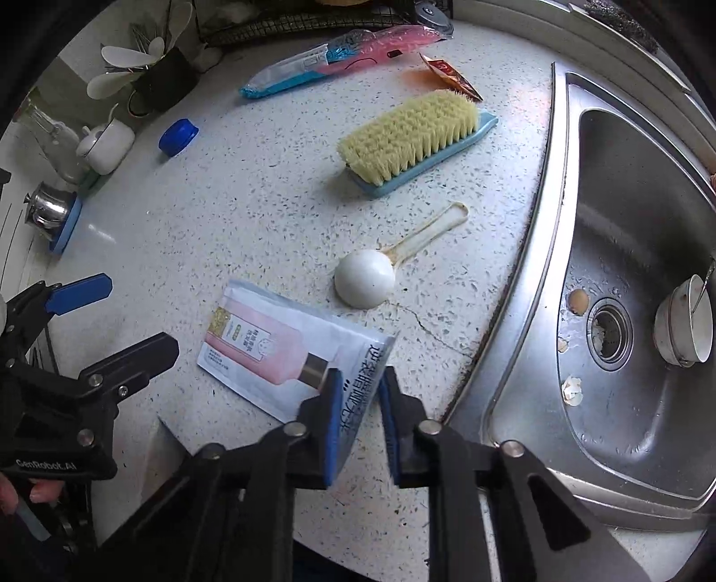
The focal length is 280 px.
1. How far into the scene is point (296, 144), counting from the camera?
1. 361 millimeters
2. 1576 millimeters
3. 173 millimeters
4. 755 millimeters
3
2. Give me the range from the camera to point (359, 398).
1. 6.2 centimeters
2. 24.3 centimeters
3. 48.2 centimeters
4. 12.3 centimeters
4
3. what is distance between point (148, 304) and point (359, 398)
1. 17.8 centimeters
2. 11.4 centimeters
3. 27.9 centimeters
1
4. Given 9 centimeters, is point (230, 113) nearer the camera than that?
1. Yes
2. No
2
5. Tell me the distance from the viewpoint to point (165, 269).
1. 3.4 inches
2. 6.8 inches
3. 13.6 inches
2
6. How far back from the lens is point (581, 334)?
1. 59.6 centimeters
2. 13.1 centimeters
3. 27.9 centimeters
3
